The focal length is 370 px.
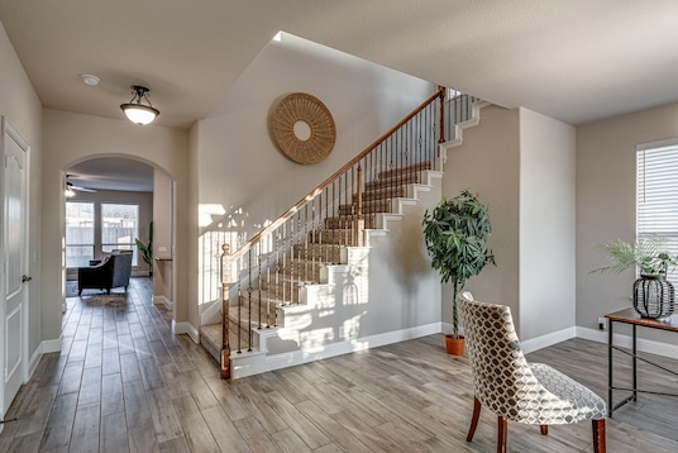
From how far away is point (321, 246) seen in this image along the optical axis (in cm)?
476

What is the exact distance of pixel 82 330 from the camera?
517 cm

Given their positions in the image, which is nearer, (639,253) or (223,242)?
(639,253)

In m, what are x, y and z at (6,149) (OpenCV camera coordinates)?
(-2.53, -0.58, 2.87)

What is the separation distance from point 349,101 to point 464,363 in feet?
13.7

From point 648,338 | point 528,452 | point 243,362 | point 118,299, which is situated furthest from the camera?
point 118,299

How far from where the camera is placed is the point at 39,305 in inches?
168

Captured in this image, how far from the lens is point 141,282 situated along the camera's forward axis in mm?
10404

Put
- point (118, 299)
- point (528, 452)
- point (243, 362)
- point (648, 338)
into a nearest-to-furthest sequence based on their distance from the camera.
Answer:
point (528, 452) < point (243, 362) < point (648, 338) < point (118, 299)

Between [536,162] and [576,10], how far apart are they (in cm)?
220

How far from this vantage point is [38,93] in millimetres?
3927

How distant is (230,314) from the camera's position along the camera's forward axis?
4.55 m

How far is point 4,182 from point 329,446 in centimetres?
303

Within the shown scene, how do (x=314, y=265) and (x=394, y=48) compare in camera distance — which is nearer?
(x=394, y=48)

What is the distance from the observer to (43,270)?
4.40 meters

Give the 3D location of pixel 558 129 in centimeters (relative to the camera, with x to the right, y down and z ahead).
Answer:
(276, -121, 462)

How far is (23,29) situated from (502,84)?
3.94 meters

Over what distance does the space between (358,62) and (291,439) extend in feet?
18.1

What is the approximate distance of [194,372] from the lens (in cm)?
364

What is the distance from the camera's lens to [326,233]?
195 inches

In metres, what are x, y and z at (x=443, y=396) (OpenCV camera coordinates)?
(0.89, 1.45, 3.07)

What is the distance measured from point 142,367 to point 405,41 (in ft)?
12.8
